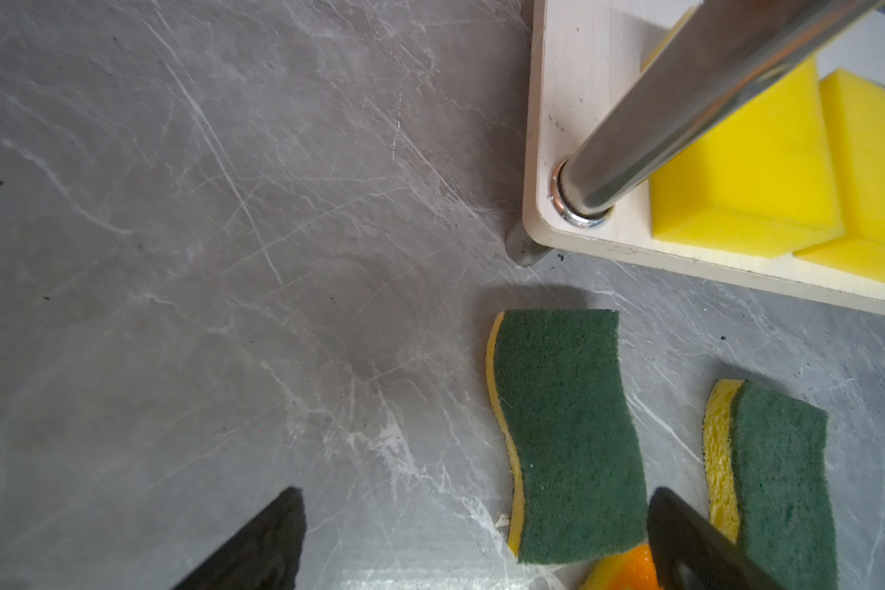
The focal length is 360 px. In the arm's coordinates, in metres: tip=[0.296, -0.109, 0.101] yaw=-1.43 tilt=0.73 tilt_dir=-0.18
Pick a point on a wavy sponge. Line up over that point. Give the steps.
Wavy sponge: pixel (571, 436)
Going straight down, the gripper lands at: (424, 456)
Error right in the image ≈ 0.067 m
Error up in the image ≈ 0.010 m
Image right, in the arm's axes = (cos(yaw), sin(yaw)) = (cos(-1.43), sin(-1.43)) = (0.140, -0.990)
Image up, in the arm's axes = (-sin(yaw), cos(yaw)) = (0.990, 0.140)
Move = error right × image right + error up × image up = 0.067 × (0.140, -0.990) + 0.010 × (0.990, 0.140) = (0.019, -0.065) m
Goal = tip + move = (0.296, -0.109) + (0.019, -0.065) = (0.315, -0.174) m
Length of the move = √(0.019² + (-0.065)²) = 0.068 m
Lined up before the move (within 0.02 m)? 0.068 ≥ 0.02, so no
